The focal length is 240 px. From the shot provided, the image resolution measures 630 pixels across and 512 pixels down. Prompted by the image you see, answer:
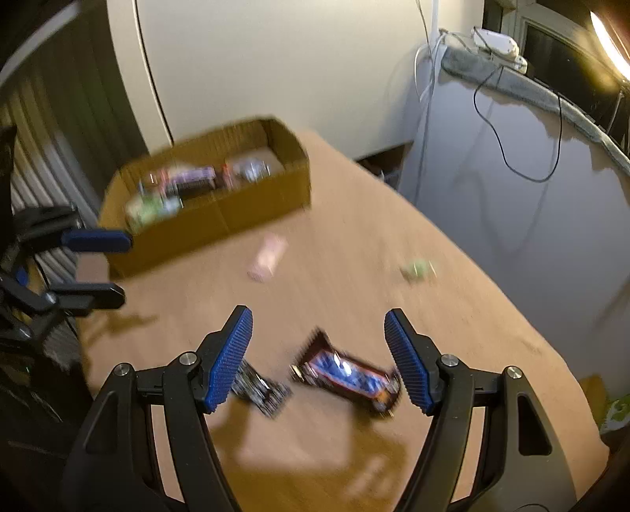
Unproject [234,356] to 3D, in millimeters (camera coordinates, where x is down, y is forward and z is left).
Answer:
(44, 88, 34)

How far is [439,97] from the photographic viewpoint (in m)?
0.491

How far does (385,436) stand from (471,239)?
67.4 centimetres

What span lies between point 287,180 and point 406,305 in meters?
0.166

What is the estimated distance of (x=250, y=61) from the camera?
28.5 cm

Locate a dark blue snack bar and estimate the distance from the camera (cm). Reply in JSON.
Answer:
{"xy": [347, 375], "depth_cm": 15.4}

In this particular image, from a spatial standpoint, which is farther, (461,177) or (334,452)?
(461,177)

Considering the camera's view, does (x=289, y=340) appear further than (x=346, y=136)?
No

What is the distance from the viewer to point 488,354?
16.6 centimetres

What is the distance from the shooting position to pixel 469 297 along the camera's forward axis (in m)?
0.203

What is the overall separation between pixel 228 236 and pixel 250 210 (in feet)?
0.137

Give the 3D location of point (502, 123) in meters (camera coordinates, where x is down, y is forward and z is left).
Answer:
(-0.289, 0.380, -0.431)

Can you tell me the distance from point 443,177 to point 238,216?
24.75 inches

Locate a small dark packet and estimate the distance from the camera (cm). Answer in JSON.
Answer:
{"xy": [261, 389], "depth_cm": 15.8}

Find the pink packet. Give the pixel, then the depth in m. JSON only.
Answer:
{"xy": [267, 256], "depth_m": 0.237}

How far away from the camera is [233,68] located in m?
0.280

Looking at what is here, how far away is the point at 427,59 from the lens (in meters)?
0.432

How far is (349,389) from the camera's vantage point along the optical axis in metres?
0.149

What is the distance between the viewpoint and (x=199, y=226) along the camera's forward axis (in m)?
0.226

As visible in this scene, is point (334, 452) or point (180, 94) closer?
point (334, 452)
